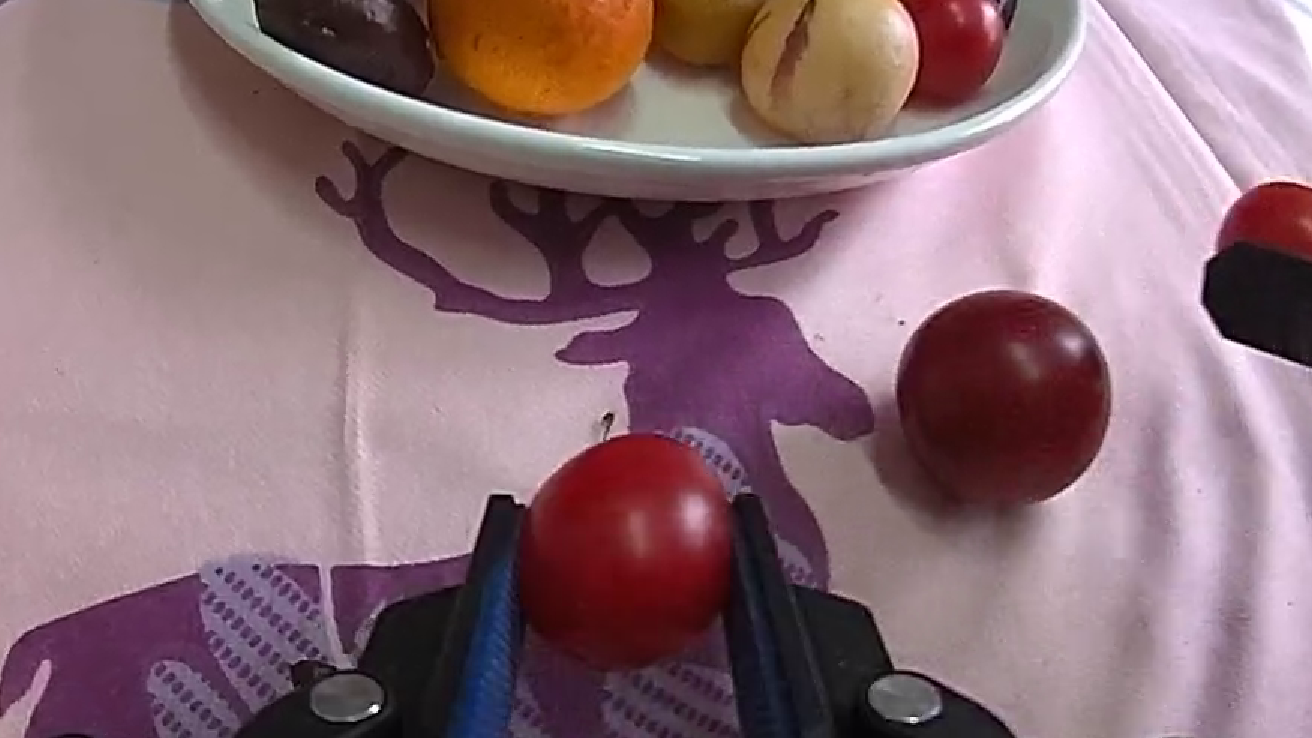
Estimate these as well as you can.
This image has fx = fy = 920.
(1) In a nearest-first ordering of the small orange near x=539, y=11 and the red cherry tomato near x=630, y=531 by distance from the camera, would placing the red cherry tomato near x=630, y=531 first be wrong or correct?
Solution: Correct.
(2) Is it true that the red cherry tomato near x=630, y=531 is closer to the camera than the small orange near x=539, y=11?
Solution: Yes.
